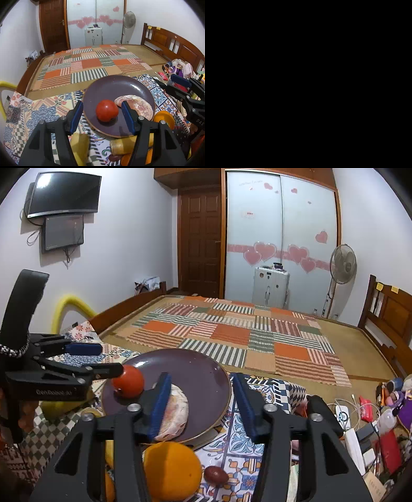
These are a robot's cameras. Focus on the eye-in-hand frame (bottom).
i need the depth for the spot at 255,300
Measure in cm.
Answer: 169.2 cm
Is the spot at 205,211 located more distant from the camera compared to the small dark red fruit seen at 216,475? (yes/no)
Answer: yes
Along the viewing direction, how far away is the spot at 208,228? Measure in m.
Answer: 2.235 m
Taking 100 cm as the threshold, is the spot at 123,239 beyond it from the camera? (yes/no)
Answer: yes
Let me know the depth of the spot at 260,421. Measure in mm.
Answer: 70 mm
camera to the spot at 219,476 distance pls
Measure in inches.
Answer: 4.6 in
